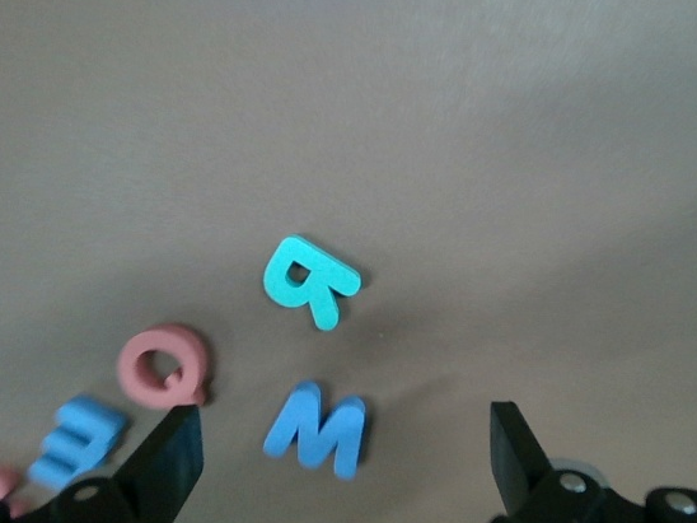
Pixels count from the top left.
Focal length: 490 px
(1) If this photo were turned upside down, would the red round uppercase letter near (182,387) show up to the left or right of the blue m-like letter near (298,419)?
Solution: right
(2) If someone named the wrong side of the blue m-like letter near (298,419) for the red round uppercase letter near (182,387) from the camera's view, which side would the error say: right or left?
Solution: right
